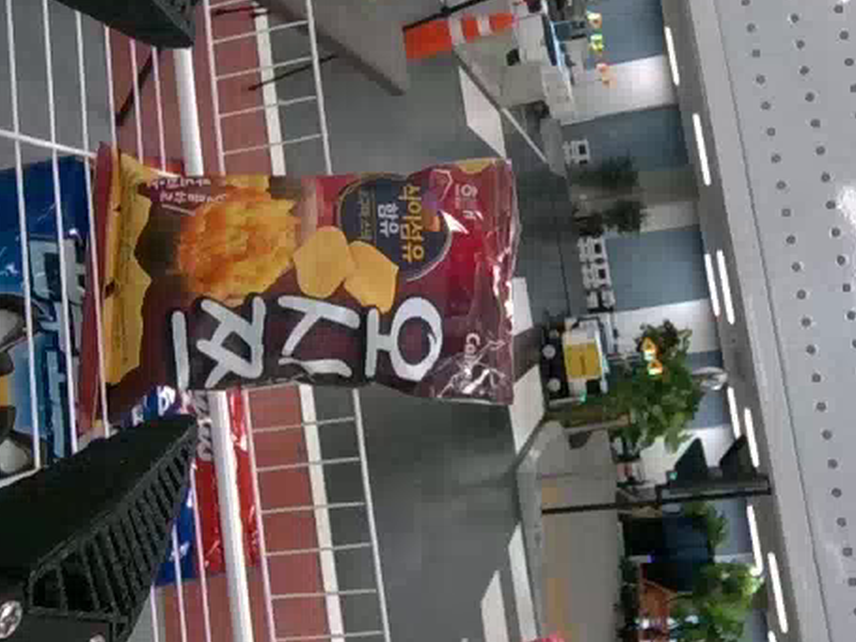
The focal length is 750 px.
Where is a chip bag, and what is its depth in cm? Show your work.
Position in the image: (241, 279)
Endpoints: (102, 281), (510, 281)
Span in pixels = 510 - 102 = 408 px
True span ≈ 23.6 cm
Distance = focal length · true span / span in pixels = 750 · 23.6 / 408 = 43.4 cm
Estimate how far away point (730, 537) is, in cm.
715.7
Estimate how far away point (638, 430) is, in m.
7.386
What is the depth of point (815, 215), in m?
0.427
